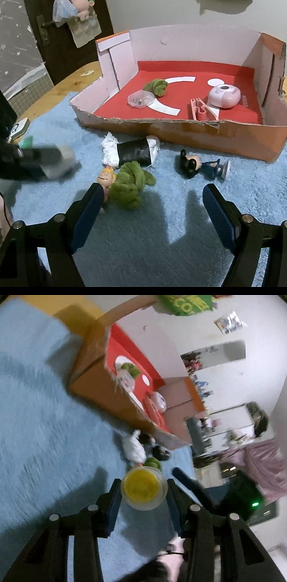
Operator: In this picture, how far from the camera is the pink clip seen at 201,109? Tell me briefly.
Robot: Depth: 0.19 metres.
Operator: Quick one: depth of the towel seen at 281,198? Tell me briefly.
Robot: Looks like 0.10 metres.
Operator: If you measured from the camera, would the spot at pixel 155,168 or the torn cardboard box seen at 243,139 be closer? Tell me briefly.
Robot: Closer: the torn cardboard box seen at 243,139
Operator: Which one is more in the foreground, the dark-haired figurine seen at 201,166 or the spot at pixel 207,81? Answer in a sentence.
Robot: That would be the dark-haired figurine seen at 201,166.
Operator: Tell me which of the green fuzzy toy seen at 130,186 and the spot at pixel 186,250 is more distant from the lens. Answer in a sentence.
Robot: The green fuzzy toy seen at 130,186 is further away.
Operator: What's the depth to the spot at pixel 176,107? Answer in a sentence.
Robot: The depth is 0.22 metres.
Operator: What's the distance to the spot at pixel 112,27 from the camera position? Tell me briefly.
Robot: Close to 1.28 metres.
